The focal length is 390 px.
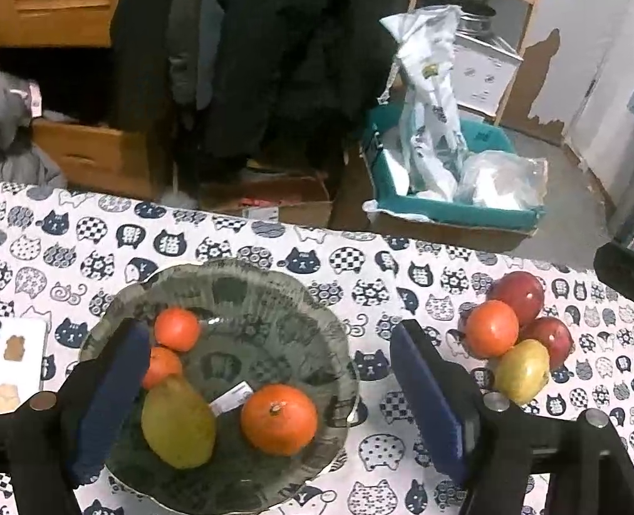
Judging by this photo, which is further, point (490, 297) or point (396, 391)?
point (490, 297)

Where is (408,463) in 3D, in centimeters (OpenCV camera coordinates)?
(8.8, 18.7, 30.7)

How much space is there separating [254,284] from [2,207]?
349 mm

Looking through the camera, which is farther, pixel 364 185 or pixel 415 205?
pixel 364 185

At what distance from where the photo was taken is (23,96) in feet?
1.963

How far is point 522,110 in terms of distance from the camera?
1632 mm

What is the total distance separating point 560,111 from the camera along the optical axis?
1.607 m

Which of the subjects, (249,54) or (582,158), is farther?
(582,158)

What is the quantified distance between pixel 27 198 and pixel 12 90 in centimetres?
43.3

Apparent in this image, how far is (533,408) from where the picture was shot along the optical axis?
398 millimetres

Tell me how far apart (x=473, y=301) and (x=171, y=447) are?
38.6 cm

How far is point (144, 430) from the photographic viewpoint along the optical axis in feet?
0.857

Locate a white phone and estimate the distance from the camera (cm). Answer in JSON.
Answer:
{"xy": [11, 365], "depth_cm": 28.2}

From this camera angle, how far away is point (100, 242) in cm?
39.6

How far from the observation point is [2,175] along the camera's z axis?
0.602 metres

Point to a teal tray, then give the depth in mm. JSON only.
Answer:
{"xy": [453, 193], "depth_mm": 664}

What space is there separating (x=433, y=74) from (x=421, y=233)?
0.268 m

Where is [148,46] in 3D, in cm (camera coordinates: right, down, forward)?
(-26.5, -33.7, 50.5)

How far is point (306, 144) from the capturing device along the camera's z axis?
93.8 centimetres
